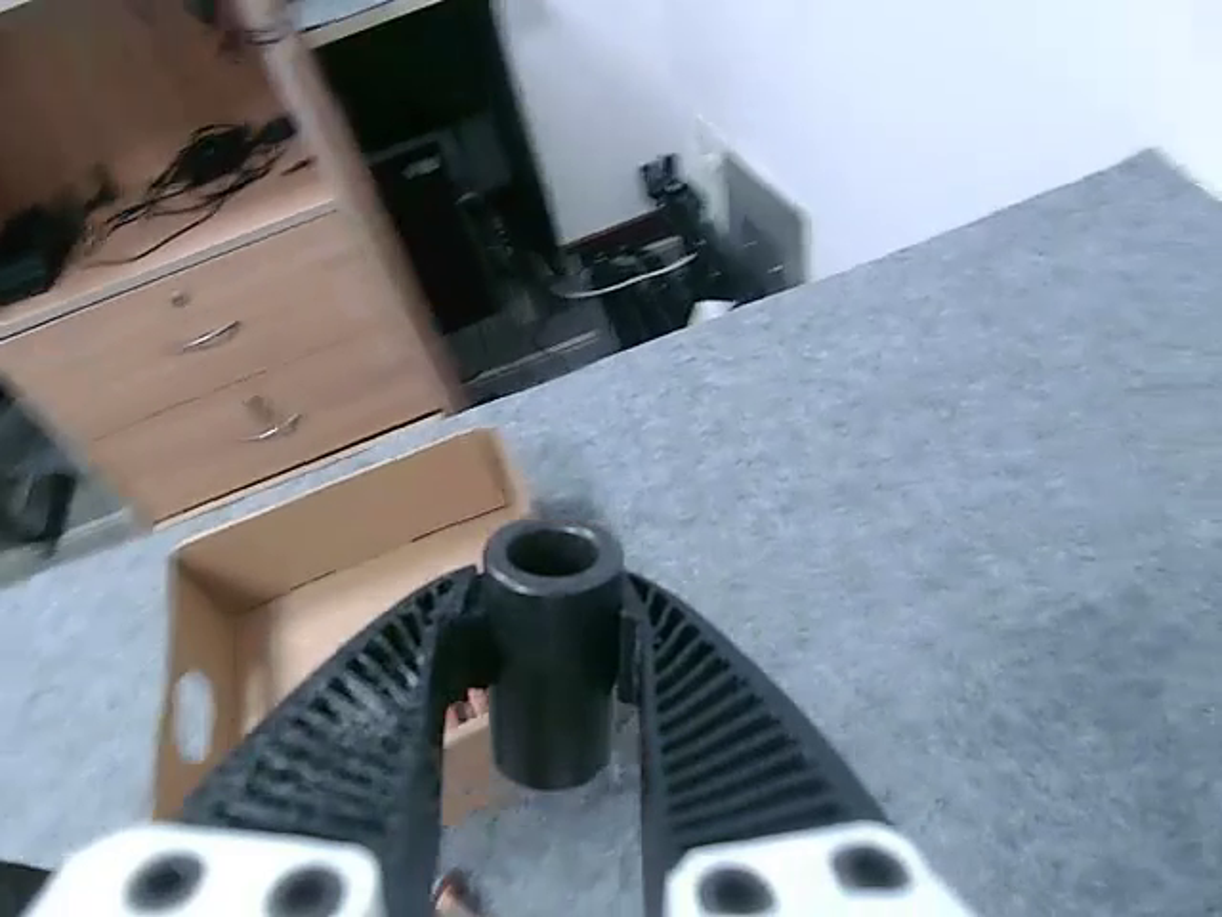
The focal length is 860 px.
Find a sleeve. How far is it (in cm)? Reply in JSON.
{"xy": [550, 652], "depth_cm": 12.0}
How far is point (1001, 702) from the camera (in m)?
0.374
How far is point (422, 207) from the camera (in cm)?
141.0
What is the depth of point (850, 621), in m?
0.417
